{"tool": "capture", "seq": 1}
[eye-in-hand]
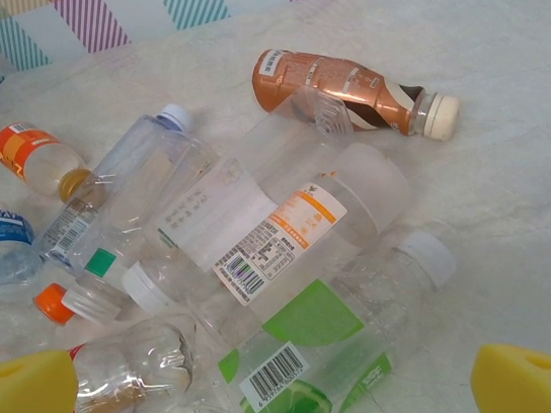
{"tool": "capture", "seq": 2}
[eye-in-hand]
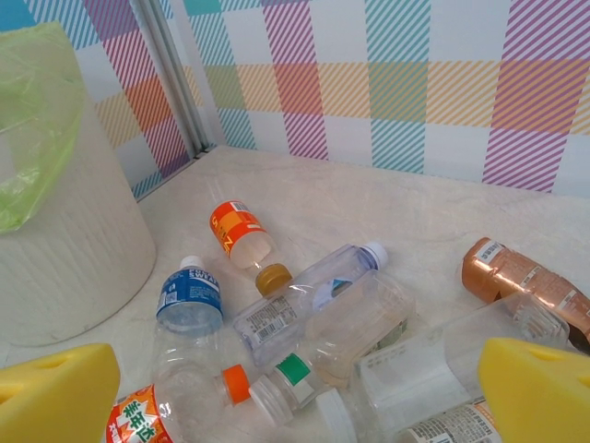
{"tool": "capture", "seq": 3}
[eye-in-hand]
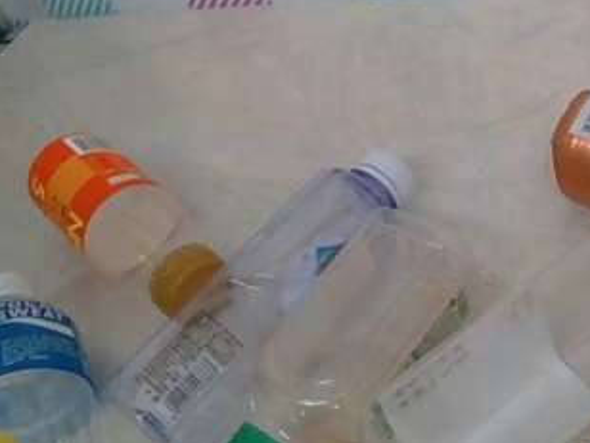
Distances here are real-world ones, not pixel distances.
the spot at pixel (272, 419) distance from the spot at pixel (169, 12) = 18.6 in
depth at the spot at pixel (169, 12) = 27.0 in
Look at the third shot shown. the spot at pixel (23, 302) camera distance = 15.6 in
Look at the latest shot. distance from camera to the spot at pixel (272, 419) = 12.3 in
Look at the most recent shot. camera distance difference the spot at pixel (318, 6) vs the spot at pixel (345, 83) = 3.2 in
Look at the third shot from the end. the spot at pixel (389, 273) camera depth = 8.4 in
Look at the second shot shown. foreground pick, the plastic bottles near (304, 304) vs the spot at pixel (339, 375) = The spot at pixel (339, 375)
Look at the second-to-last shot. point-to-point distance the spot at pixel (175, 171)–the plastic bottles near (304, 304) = 23.4 in
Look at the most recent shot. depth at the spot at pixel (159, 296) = 15.6 in
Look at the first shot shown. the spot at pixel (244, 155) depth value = 11.2 in
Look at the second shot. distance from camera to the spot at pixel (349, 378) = 11.3 in
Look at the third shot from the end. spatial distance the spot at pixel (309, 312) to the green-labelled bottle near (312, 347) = 0.8 in
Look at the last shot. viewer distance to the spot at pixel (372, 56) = 21.1 in
